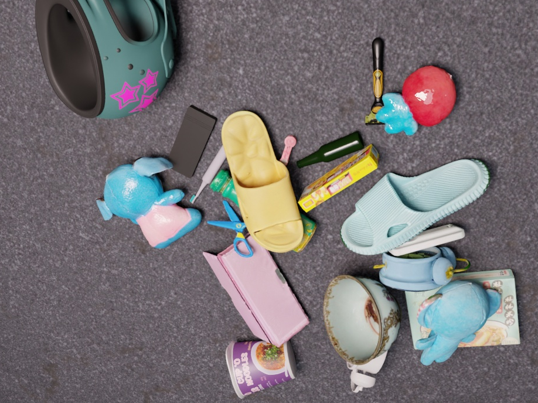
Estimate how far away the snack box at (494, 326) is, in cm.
102.1
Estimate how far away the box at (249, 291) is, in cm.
111.4
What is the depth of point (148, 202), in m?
1.008
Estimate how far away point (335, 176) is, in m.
0.934
